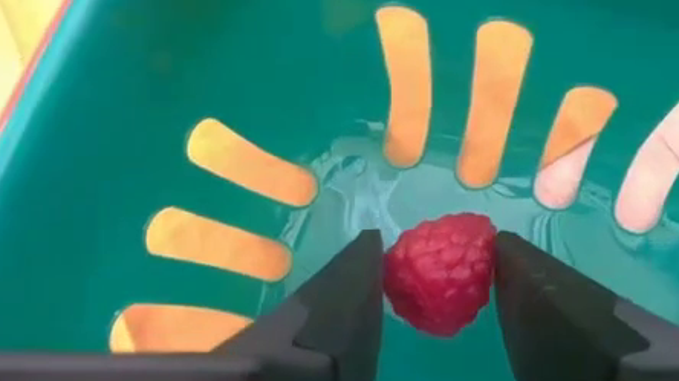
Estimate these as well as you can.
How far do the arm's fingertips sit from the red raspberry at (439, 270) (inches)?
Something like 0.3 in.
